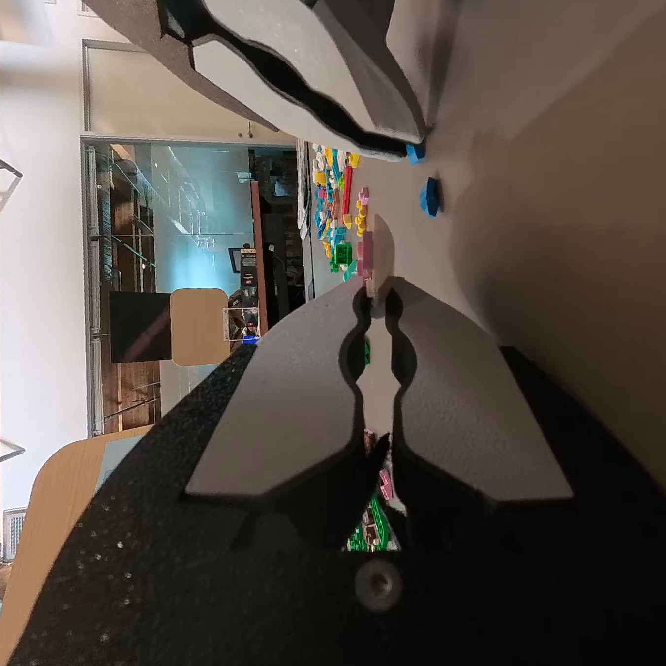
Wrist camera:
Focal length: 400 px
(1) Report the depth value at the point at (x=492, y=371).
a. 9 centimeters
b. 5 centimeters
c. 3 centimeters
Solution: a. 9 centimeters
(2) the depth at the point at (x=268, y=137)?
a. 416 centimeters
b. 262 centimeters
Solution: a. 416 centimeters
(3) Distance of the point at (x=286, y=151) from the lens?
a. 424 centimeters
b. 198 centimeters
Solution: a. 424 centimeters
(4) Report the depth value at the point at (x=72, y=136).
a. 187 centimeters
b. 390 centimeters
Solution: b. 390 centimeters
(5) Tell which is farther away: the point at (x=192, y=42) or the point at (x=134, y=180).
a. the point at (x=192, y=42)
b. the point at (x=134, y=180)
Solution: b. the point at (x=134, y=180)
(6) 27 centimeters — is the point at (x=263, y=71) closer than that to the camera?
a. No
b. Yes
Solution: b. Yes
